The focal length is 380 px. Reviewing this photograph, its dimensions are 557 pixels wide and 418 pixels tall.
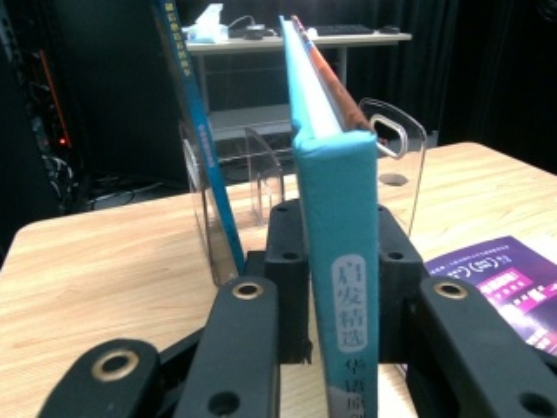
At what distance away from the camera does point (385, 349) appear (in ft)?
0.254

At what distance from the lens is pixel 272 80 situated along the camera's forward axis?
201.3 centimetres

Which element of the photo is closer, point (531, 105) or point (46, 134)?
point (531, 105)

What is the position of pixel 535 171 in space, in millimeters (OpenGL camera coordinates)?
(438, 64, -626)

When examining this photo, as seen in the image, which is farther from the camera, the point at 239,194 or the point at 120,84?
the point at 120,84

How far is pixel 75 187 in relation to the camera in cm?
176.0

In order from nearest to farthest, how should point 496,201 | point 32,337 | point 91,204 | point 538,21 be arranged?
1. point 32,337
2. point 496,201
3. point 538,21
4. point 91,204

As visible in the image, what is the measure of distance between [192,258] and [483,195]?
43.1 cm

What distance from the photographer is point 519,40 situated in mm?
1408

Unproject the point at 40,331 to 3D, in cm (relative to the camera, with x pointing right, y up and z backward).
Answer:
(-22.0, -11.4, -35.4)

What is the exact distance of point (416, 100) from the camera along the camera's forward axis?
2.577 m

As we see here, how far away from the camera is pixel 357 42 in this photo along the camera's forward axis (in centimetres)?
157.6

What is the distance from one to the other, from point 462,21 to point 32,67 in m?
1.791

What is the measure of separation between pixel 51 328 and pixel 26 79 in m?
1.727

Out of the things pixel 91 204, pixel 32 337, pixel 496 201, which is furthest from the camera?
pixel 91 204

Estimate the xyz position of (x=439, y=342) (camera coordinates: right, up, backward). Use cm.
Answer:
(2.7, -2.2, -6.1)

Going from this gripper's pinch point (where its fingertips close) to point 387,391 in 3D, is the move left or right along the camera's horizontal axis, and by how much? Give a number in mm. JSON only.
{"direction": "right", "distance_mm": 68}

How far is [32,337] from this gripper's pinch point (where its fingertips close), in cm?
35.4

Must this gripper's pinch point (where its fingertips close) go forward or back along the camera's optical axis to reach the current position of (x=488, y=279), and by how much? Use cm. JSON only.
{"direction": "forward", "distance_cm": 21.5}

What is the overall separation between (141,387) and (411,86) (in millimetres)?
2762

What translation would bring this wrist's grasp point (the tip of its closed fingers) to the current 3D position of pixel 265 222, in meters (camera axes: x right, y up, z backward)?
(-0.031, -0.010, -0.389)

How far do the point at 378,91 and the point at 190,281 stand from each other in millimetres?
2328

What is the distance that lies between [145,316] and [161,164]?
5.125 ft

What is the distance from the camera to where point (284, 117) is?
2054mm

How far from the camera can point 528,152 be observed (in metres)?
1.482

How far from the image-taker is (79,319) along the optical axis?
1.196 feet

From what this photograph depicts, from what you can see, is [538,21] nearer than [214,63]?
Yes
